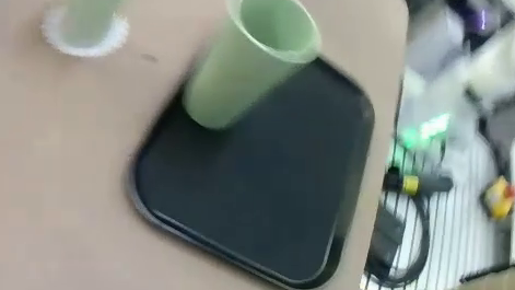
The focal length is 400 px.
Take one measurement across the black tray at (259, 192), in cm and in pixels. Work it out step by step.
Physical size: about 25.9 cm
Edges: (167, 108), (355, 200)
Size in pixels = sqrt((355 - 167)^2 + (200 - 108)^2) = 209 px
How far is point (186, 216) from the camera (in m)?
0.401
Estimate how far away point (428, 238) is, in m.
0.760
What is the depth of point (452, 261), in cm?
78.4
